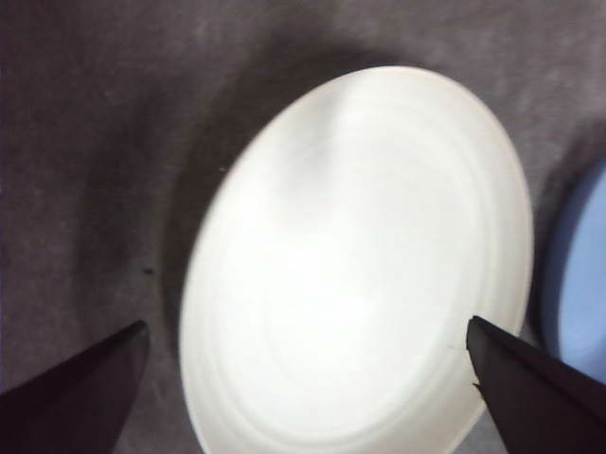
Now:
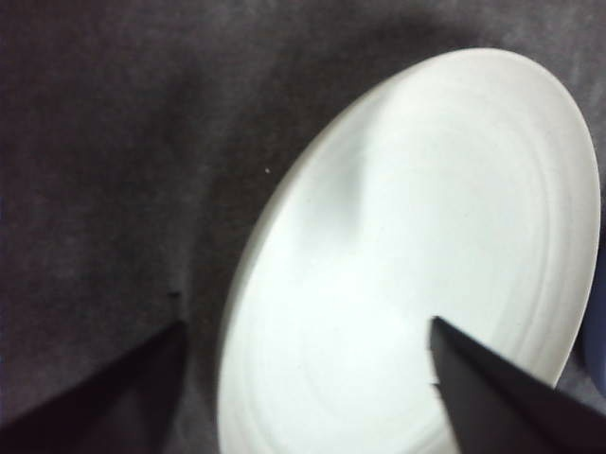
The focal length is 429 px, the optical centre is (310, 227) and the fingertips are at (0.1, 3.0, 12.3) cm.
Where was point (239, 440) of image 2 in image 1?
[206, 397]
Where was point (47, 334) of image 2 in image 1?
[45, 300]
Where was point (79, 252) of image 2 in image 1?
[68, 234]
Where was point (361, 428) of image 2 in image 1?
[325, 401]
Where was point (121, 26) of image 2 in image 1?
[98, 59]
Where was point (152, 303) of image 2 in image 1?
[130, 278]
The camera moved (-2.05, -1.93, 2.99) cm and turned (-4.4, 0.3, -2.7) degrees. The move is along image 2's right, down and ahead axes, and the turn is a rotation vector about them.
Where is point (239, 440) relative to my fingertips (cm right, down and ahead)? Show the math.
Match in image 1: (206, 397)
Lens distortion: small
With the camera's turn undone = (206, 397) rotated by (4.4, -0.3, 2.7) degrees = (199, 355)
Parallax in y = 355 − 440 = -85 px
Pixels from centre = 355 − 227 = 128 px
Depth = (focal length × move down − pixels from centre × move ahead) / parallax = (429 × (-1.93) − 128 × 2.99) / (-85) = (-827.97 − 382.72) / (-85) = -1210.69 / (-85) = 14.2 cm
Right of the camera = (x − centre x) × depth / focal length = (239 − 310) × 14.2 / 429 = -2.4 cm
Down from the camera = (y − centre y) × depth / focal length = (440 − 227) × 14.2 / 429 = 7.1 cm
Offset = (right, down, depth) − fingertips = (-2.4, 7.1, 14.2) − (0.1, 3.0, 12.3) = (-2.5, 4.1, 1.9) cm
Is that point where the fingertips would close? no
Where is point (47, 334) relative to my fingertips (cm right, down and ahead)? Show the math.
Match in image 1: (45, 300)
Lens distortion: small
With the camera's turn undone = (45, 300) rotated by (4.4, -0.3, 2.7) degrees = (42, 254)
Parallax in y = 254 − 334 = -80 px
Pixels from centre = 254 − 227 = 27 px
Depth = (focal length × move down − pixels from centre × move ahead) / parallax = (429 × (-1.93) − 27 × 2.99) / (-80) = (-827.97 − 80.73) / (-80) = -908.7 / (-80) = 11.4 cm
Right of the camera = (x − centre x) × depth / focal length = (47 − 310) × 11.4 / 429 = -7.0 cm
Down from the camera = (y − centre y) × depth / focal length = (334 − 227) × 11.4 / 429 = 2.8 cm
Offset = (right, down, depth) − fingertips = (-7.0, 2.8, 11.4) − (0.1, 3.0, 12.3) = (-7.1, -0.2, -0.9) cm
Is that point where the fingertips would close? no
